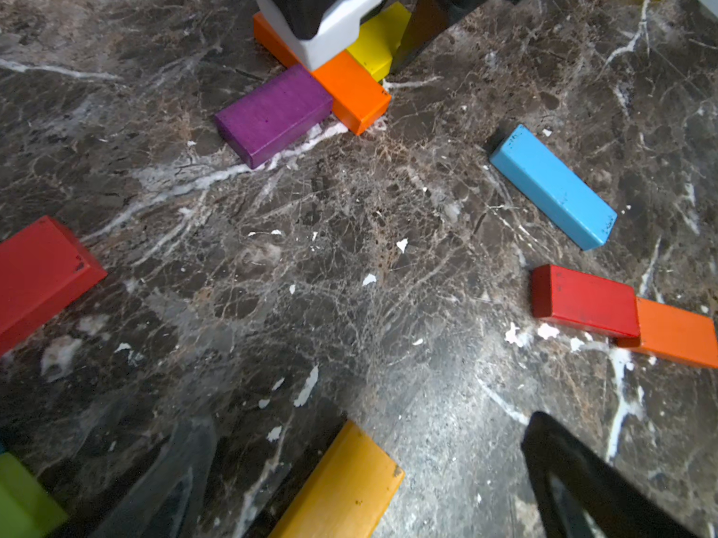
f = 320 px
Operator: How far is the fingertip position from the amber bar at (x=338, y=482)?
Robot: about 2.0 inches
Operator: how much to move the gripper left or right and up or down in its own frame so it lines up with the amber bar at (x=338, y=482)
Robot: left by 0.4 inches; down by 1.9 inches
